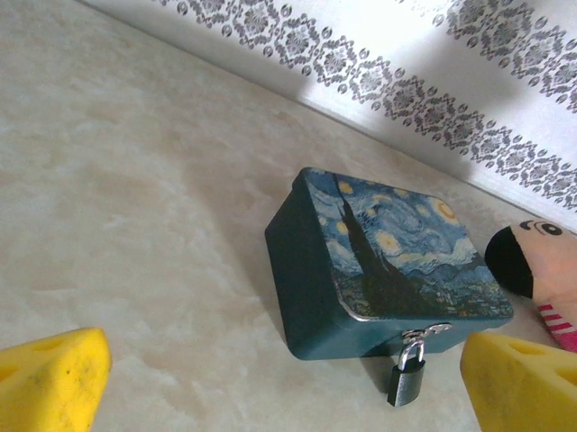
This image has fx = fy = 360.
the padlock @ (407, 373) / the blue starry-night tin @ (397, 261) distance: 8.2 cm.
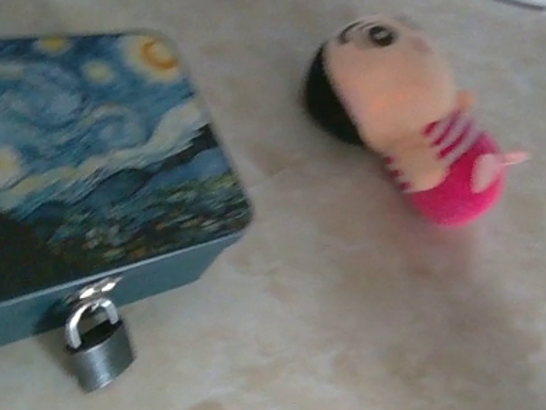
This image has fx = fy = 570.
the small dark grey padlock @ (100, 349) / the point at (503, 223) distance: 37.9 cm.
